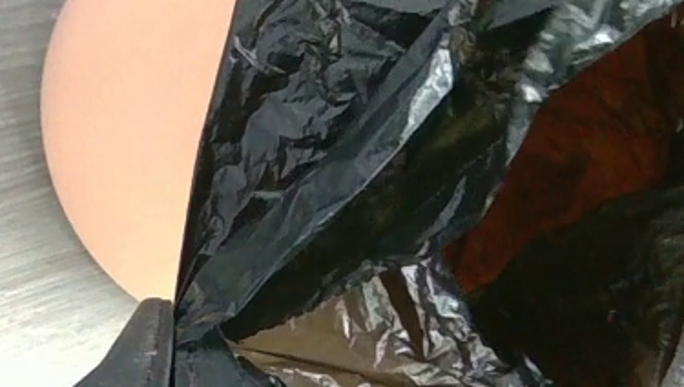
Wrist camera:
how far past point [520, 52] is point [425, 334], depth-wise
2.4 cm
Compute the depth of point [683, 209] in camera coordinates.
21.6 cm
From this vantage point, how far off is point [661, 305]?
19.9 cm
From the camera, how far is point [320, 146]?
12.4 cm
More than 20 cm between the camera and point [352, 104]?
no
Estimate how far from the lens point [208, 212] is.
12.5 cm
